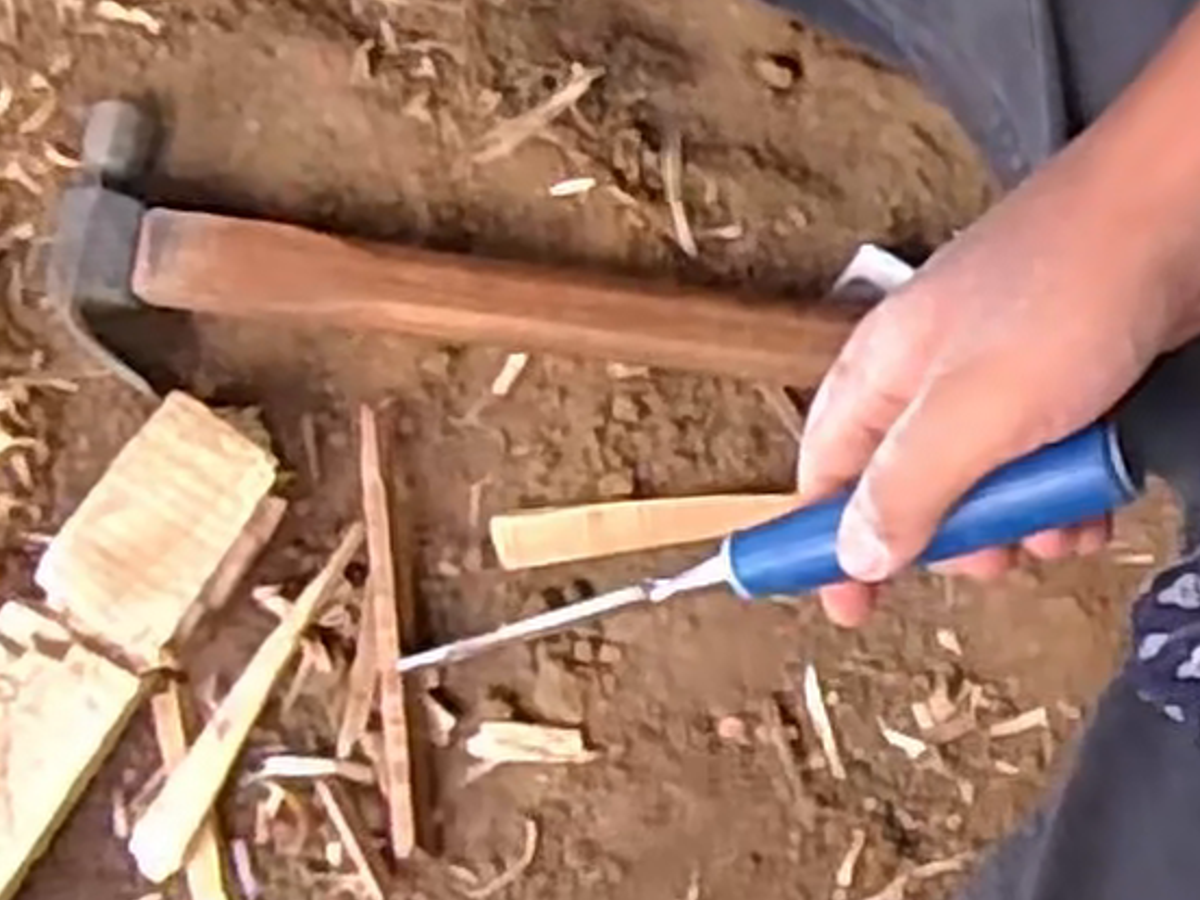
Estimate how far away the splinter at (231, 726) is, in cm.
51.5
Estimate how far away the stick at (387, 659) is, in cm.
52.0
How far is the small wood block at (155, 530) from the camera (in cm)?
52.1
